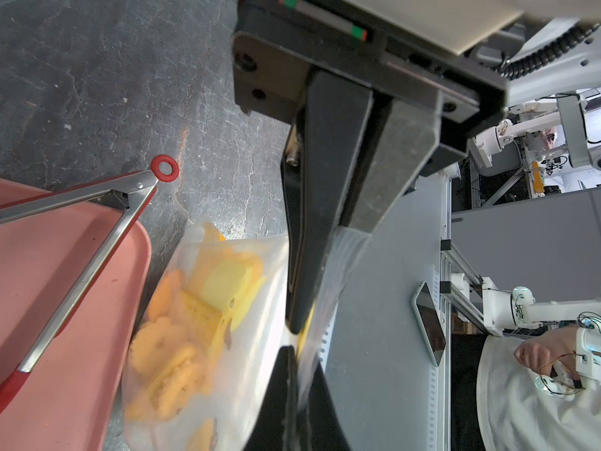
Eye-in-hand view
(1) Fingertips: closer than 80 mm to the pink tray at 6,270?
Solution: nope
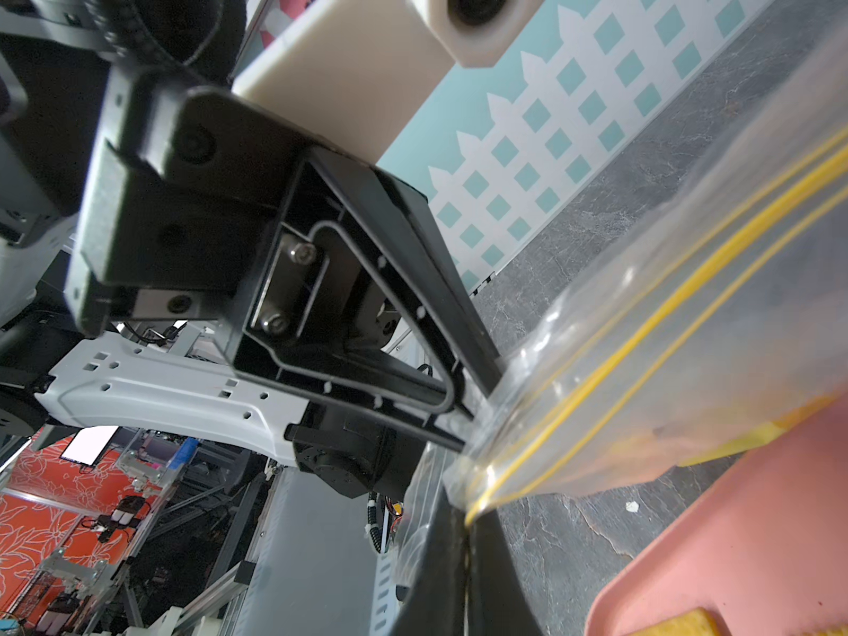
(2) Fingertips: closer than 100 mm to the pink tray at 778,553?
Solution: nope
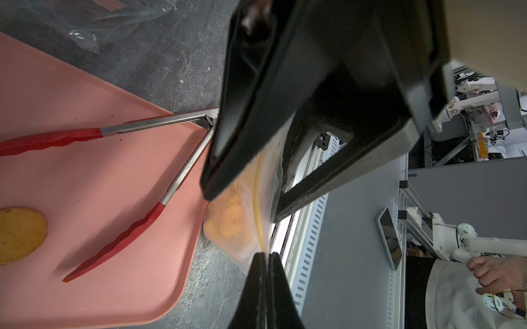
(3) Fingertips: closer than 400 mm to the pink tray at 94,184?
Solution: yep
